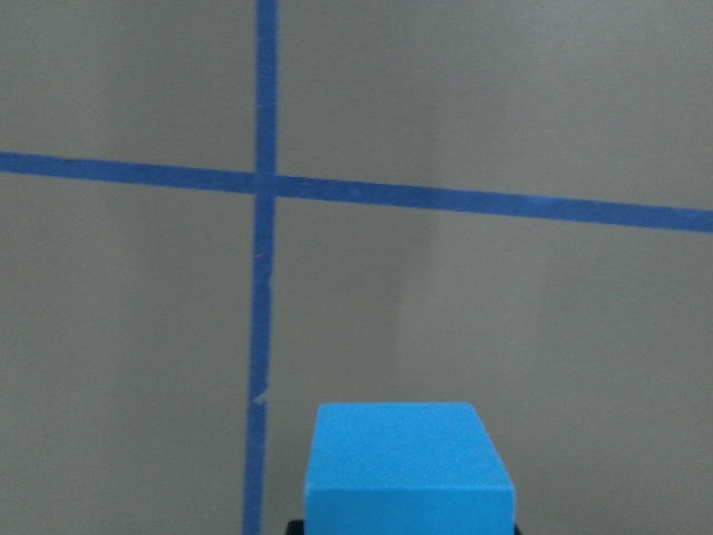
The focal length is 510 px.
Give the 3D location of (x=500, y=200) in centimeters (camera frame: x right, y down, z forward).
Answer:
(6.5, -3.0, 23.3)

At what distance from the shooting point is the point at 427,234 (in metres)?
0.237

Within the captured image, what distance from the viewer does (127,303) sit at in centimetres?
25.1

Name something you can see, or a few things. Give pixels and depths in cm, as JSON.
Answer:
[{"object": "central blue tape crossing", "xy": [265, 185], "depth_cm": 24.0}]

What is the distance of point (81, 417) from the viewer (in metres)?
0.260

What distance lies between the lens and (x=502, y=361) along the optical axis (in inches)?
9.48

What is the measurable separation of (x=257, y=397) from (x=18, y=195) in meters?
0.152

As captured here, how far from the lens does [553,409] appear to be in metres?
0.241

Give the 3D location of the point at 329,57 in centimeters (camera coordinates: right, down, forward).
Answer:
(-1.2, -9.4, 23.1)

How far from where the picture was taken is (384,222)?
23.8cm

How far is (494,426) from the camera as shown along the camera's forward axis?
0.244 meters

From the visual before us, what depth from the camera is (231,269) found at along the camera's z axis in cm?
24.5

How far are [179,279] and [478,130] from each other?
0.156 m

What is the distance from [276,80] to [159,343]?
138 mm

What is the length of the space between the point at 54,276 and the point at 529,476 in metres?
0.251

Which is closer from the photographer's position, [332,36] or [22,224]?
[332,36]

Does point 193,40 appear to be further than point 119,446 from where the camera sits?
No
